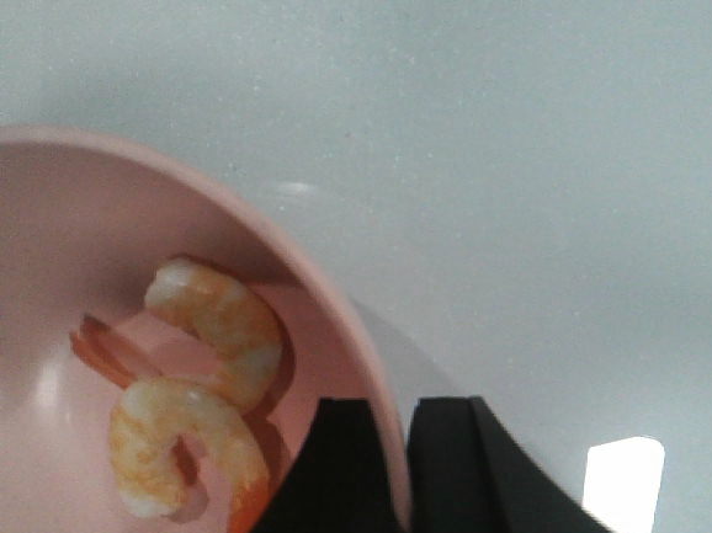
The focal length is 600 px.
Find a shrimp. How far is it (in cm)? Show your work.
Pixel: (201, 300)
Edge pixels: (170, 260), (269, 384)
Size in the image = √((269 − 170)² + (384 − 260)²) = 159 px
True size ≈ 3.7 cm
Distance = focal length × true size / size in the image = 600 × 3.7 / 159 = 14.0 cm
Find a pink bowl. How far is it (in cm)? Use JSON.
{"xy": [96, 206], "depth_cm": 12.9}
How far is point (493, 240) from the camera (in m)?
0.15
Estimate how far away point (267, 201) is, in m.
0.16
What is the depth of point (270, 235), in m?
0.14
